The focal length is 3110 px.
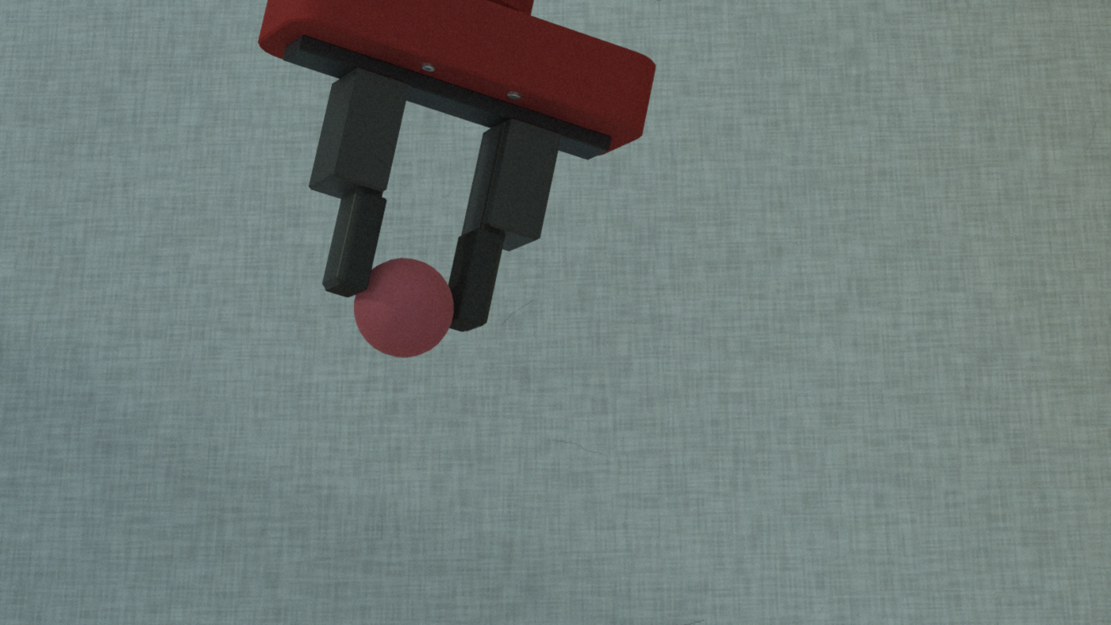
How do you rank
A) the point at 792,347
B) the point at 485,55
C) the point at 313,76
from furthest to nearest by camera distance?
the point at 313,76 > the point at 792,347 > the point at 485,55

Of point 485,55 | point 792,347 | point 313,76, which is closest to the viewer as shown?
point 485,55

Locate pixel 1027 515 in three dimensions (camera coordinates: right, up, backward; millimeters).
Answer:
(192, -83, -1269)

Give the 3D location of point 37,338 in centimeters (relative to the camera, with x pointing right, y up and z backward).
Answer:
(-22.1, -1.1, -132.9)

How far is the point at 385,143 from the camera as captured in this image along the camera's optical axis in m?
1.105

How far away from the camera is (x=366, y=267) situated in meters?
1.099

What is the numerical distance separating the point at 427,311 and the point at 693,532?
21.9 centimetres

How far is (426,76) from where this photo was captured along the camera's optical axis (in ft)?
3.674

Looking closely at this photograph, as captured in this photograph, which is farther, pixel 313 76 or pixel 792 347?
pixel 313 76

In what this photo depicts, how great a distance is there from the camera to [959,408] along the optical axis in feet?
4.256

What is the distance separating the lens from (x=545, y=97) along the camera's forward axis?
1.119 meters

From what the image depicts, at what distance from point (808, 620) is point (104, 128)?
392 mm

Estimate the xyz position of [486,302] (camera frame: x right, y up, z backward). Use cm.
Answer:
(-2.5, 0.4, -111.6)

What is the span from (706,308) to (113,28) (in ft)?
1.011

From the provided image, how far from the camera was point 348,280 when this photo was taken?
1095 millimetres

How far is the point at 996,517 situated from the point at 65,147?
44.2 cm

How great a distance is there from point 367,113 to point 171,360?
0.255 meters

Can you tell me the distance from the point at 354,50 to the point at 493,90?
53mm

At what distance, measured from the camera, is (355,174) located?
1.098m

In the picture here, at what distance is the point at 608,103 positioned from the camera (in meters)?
1.128

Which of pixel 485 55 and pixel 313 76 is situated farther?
pixel 313 76

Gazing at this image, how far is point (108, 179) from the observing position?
4.503 feet

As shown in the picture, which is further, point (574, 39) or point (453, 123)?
point (453, 123)
